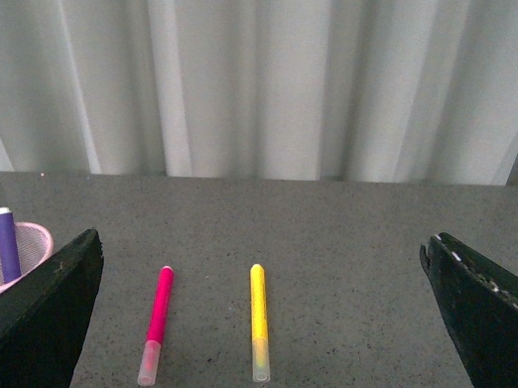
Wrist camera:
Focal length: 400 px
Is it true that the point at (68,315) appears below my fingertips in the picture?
yes

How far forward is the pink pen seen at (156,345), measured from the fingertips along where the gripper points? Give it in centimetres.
about 15.4 centimetres

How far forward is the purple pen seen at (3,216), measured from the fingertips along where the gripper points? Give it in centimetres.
about 21.2 centimetres

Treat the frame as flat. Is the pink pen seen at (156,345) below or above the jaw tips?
below

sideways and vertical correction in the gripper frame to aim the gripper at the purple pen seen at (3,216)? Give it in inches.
8.5 inches to the left, 6.5 inches down

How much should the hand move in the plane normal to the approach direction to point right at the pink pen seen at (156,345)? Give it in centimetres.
7.4 centimetres to the left, 27.1 centimetres down

